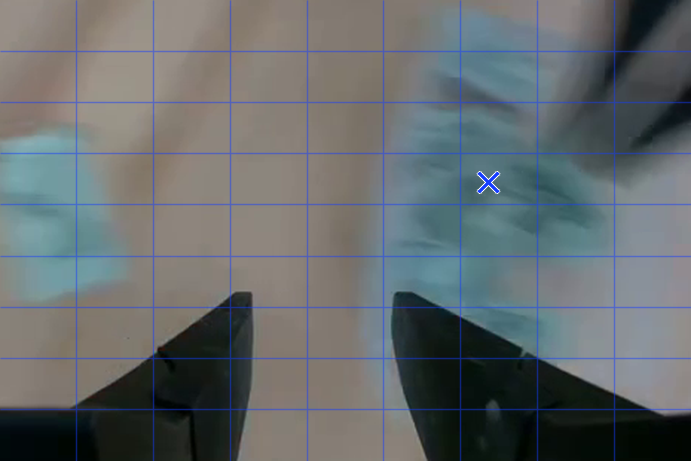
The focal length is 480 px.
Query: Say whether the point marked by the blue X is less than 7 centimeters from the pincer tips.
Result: No.
